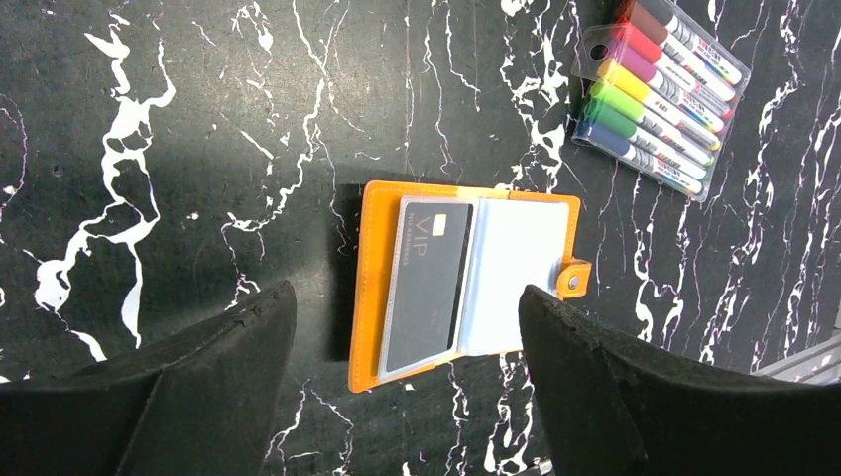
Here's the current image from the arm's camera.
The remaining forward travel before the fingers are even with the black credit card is 0.044 m.
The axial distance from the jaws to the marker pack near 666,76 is 0.181 m.
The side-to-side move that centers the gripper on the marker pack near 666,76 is 0.170 m to the right.
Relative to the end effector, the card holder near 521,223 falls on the right.
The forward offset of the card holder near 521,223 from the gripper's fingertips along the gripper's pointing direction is 0.088 m.
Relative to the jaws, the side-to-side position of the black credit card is 0.010 m to the right.
